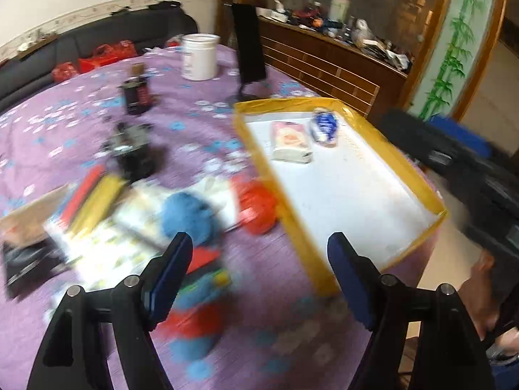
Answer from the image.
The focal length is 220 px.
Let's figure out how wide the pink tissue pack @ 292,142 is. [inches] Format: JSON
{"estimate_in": 2.1}
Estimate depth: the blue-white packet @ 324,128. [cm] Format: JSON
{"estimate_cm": 36.1}
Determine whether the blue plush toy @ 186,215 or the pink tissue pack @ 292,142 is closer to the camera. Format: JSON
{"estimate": "blue plush toy"}
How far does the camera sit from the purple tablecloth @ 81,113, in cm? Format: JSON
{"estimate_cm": 34.1}
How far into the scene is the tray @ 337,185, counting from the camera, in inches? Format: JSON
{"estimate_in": 12.0}
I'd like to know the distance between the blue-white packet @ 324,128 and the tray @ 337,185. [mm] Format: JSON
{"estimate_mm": 110}
